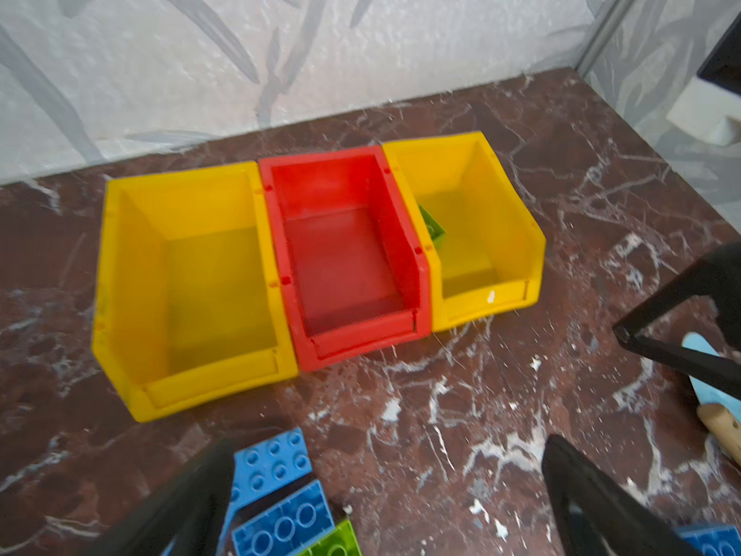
Would the blue lego @ (x=298, y=520) have to shift left in the image to move horizontally toward the wooden handle?
(A) yes (B) no
(B) no
Would moving the blue lego @ (x=298, y=520) a bit to the right, as the camera sees it, bring it sideways closer to the wooden handle?
(A) no (B) yes
(B) yes
